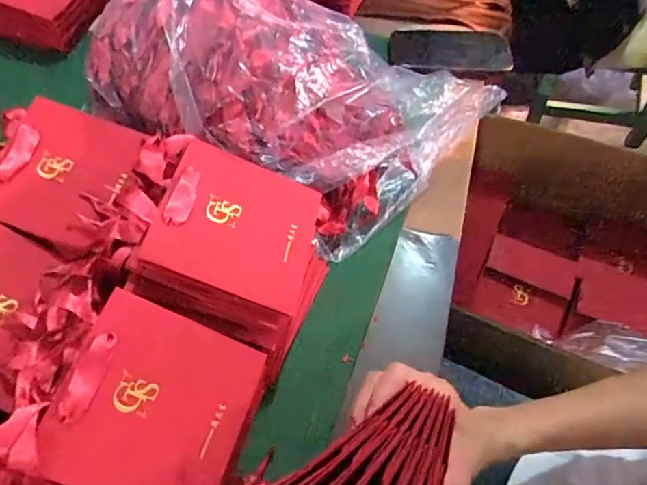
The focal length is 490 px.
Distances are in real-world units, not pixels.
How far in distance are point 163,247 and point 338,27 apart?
0.972ft

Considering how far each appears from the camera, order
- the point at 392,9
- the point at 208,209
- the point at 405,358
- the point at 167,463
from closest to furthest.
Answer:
1. the point at 167,463
2. the point at 208,209
3. the point at 405,358
4. the point at 392,9

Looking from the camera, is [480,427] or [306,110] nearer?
[480,427]

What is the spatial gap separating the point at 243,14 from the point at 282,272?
0.924 feet

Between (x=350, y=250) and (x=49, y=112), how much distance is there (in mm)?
350

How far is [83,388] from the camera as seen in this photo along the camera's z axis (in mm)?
361

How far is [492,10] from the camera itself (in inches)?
29.44

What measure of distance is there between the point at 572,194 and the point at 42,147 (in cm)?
75.8

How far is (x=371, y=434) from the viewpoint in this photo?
1.096 feet

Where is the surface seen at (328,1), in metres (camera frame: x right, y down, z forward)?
(0.007, -0.338, 0.683)

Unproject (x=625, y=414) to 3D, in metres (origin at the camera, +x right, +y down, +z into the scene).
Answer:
(0.251, 0.143, 0.428)

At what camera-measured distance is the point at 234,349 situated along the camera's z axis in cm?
41.7

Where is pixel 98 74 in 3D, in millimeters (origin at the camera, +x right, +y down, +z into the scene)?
(-278, -208, 594)

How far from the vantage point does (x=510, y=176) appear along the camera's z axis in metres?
0.80

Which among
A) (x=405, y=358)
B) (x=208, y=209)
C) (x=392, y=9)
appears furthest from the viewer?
(x=392, y=9)

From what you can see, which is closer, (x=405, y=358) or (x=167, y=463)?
(x=167, y=463)

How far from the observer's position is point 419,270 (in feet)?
1.81

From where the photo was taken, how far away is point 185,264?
0.40 meters

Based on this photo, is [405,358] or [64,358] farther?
[405,358]

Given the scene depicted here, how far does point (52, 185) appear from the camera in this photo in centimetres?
47.9

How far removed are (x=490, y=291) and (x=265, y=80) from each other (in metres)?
0.53

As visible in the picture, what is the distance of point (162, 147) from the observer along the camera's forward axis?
1.478 feet

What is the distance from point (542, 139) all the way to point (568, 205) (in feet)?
0.41
